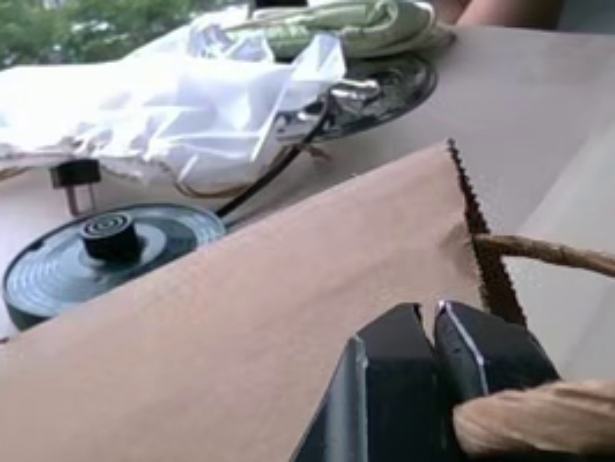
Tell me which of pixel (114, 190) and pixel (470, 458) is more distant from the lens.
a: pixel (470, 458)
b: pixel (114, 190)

b

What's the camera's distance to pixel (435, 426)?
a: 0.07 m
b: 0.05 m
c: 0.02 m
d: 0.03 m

a

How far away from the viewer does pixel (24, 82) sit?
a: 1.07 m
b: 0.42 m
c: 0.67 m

c

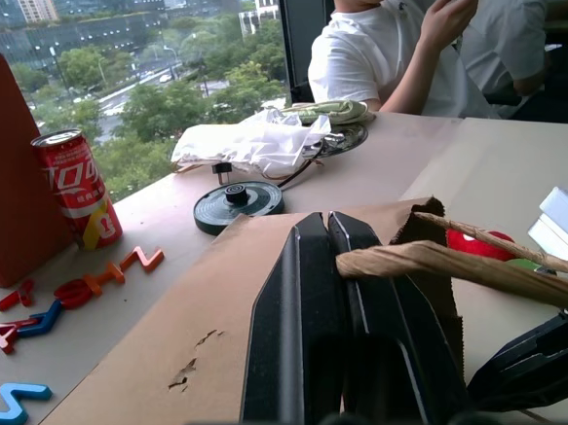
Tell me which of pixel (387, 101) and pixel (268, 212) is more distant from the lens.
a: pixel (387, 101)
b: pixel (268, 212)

a

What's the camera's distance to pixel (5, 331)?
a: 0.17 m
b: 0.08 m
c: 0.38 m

c

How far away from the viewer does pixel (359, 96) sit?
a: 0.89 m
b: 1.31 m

a

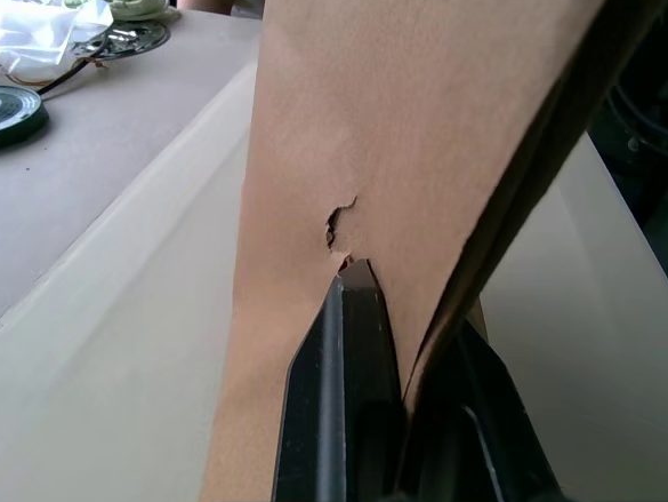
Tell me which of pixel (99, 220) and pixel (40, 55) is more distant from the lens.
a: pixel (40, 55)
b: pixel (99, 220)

a

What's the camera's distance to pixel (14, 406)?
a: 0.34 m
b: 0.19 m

b

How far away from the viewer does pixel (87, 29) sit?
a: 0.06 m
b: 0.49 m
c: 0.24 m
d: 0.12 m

b

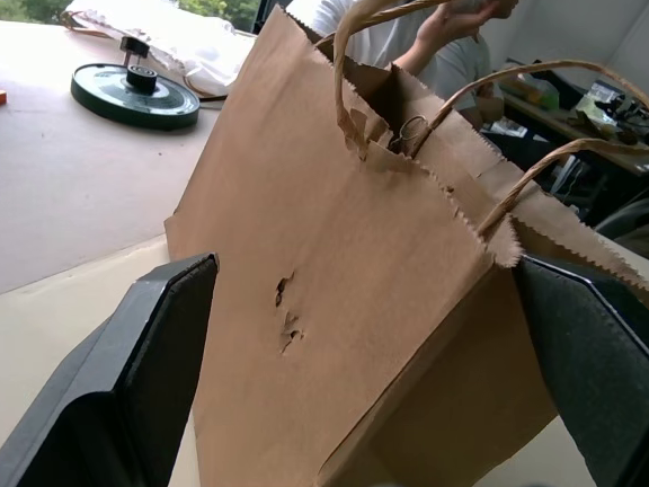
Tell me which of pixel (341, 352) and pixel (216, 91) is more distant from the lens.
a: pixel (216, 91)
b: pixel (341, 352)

a

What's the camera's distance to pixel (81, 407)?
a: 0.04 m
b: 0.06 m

b

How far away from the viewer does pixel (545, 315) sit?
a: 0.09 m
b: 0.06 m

a

